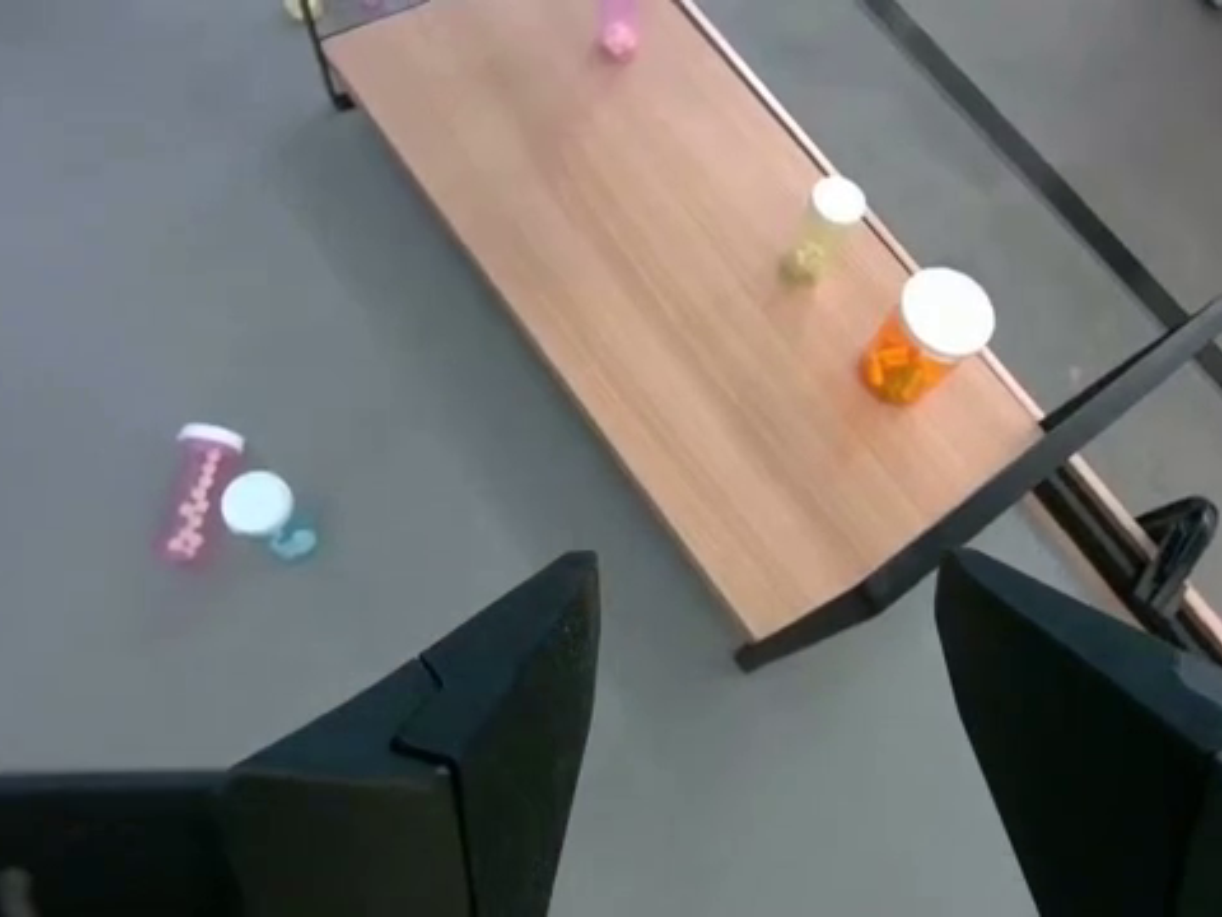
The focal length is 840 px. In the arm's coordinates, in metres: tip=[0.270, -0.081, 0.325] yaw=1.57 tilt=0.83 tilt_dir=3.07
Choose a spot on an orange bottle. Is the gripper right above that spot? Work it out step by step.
Orange bottle: pixel (925, 337)
Going straight down, the gripper lands at: (682, 798)
Gap right in the picture ≈ 0.099 m
Gap up in the picture ≈ 0.180 m
Picture right, in the arm's axes = (cos(yaw), sin(yaw)) = (cos(1.57), sin(1.57)) = (0.001, 1.000)
Picture up, in the arm's axes = (-sin(yaw), cos(yaw)) = (-1.000, 0.001)
Move = gap right × picture right + gap up × picture up = 0.099 × (0.001, 1.000) + 0.180 × (-1.000, 0.001) = (-0.180, 0.099) m
New position = tip + move = (0.270, -0.081) + (-0.180, 0.099) = (0.090, 0.018) m
Length of the move = √((-0.180)² + 0.099²) = 0.205 m
Lined up (within 0.02 m)? 0.205 ≥ 0.02, so no
